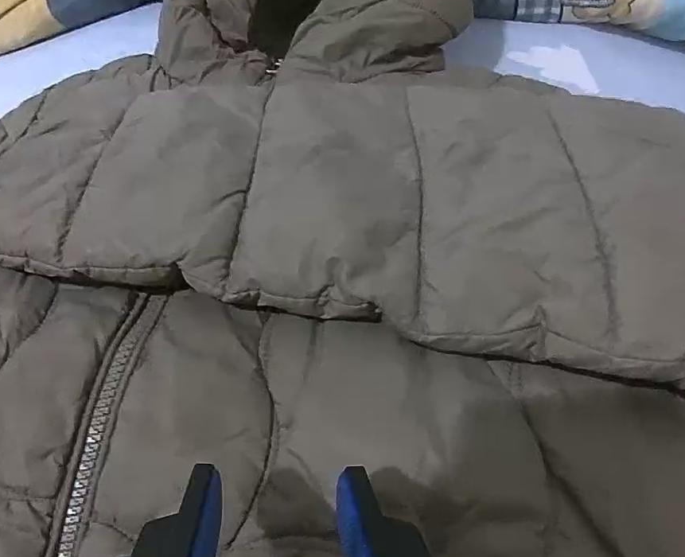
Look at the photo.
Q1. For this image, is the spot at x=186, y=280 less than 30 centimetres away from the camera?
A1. Yes.

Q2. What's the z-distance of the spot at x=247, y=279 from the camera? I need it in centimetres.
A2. 17.0 centimetres.

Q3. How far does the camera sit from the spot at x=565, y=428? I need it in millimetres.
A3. 151 millimetres.

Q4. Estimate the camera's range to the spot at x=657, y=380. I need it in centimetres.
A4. 14.6 centimetres.

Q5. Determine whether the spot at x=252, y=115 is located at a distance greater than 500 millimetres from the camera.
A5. No.

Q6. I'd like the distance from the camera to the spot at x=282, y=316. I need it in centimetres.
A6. 17.9 centimetres.

